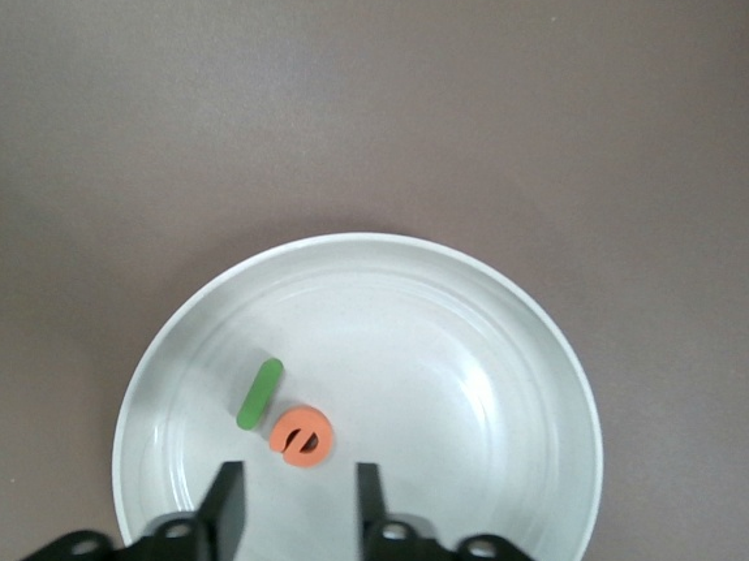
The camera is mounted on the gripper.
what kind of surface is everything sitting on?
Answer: It's a plain, smooth brownish-grey surface.
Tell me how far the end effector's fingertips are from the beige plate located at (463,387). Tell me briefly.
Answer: Around 90 millimeters, I'd say.
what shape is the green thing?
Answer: It's a short straight bar with rounded ends.
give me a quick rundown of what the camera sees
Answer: A round white plate sits on a plain brownish surface, with a green bar-shaped piece and an orange piece that looks like a letter e lying on it. Two black gripper fingers reach in from the bottom edge. The rest of the surface in view looks empty.
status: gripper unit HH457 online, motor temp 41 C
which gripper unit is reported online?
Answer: The unit reported online is HH457.
